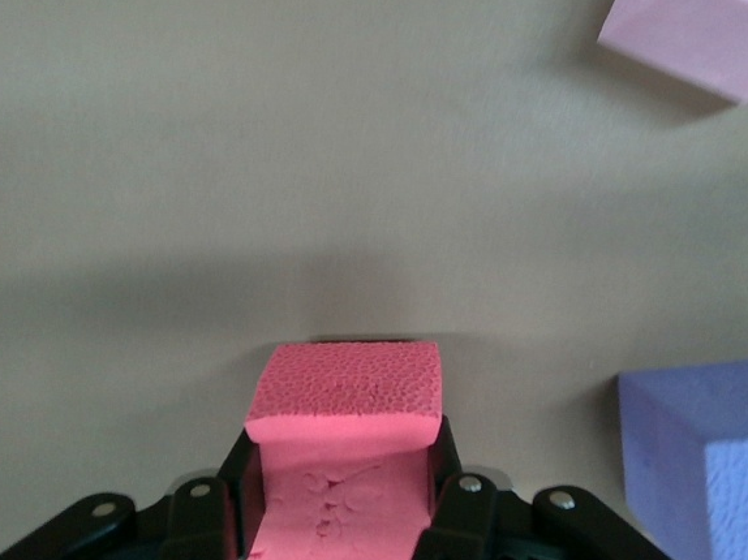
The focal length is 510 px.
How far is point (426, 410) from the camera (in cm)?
13.9
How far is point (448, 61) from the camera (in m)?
0.193
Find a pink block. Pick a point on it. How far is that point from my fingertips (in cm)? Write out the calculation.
Where the fingertips would meet: pixel (347, 440), depth ~ 16.4 cm
Pink block: pixel (344, 418), depth ~ 13.6 cm
Ahead = object depth - fingertip depth = 13.6 - 16.4 = -2.8 cm
Right of the fingertips ~ 0.1 cm
Down from the fingertips ~ -1.6 cm
Distance = sqrt(ahead**2 + right**2 + down**2) = sqrt((-2.8)**2 + 0.1**2 + (-1.6)**2) = 3.2 cm
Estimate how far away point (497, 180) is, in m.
0.198
